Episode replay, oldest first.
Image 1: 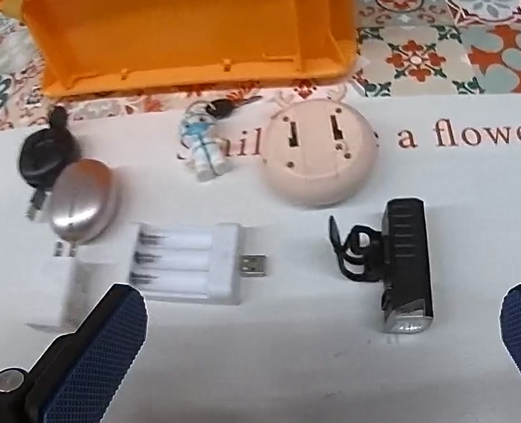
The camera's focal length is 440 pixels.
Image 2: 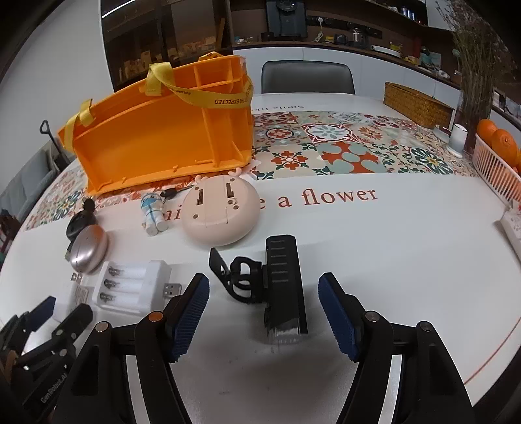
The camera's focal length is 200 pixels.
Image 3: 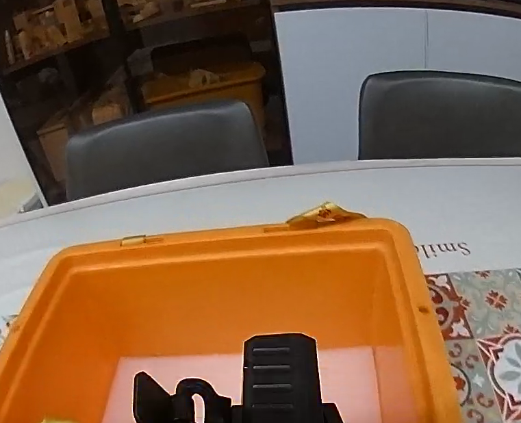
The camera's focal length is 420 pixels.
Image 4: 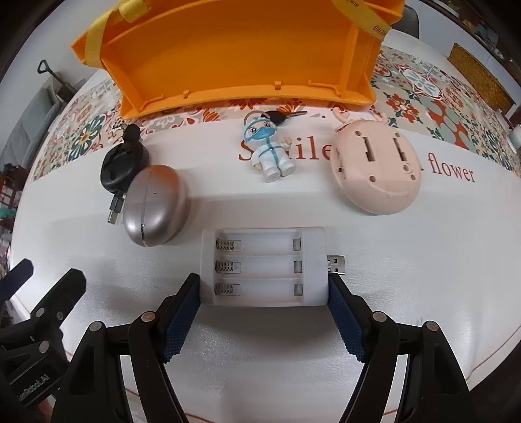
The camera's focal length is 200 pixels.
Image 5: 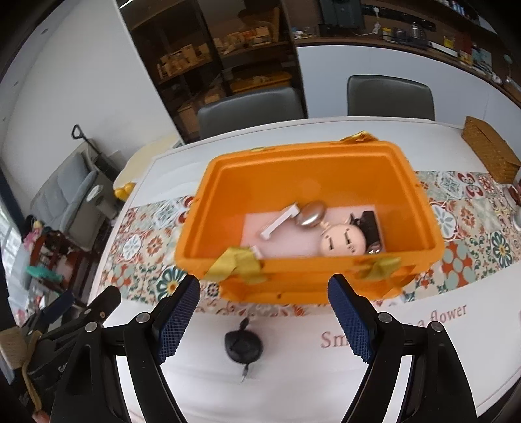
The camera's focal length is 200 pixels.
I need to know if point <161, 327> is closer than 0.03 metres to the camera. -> Nope
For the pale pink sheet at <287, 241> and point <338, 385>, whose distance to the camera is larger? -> pale pink sheet at <287, 241>
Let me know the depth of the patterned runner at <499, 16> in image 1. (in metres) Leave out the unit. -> 0.342
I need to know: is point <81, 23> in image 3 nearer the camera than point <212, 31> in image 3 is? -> Yep
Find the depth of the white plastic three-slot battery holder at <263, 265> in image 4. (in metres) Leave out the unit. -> 0.116
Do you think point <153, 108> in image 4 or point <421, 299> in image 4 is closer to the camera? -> point <421, 299> in image 4
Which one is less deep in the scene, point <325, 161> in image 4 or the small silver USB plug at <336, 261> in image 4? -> small silver USB plug at <336, 261> in image 4
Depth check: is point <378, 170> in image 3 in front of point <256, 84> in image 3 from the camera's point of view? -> Yep
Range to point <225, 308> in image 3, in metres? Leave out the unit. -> 0.351
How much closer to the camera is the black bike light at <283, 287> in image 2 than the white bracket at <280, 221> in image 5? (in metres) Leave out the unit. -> 0.211
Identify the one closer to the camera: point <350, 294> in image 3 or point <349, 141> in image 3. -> point <350, 294> in image 3
